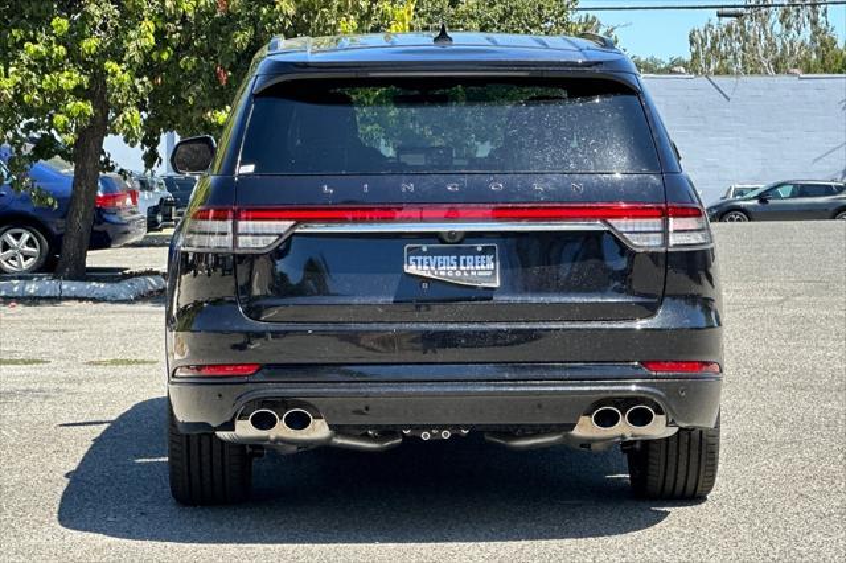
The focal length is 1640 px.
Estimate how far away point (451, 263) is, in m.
5.715
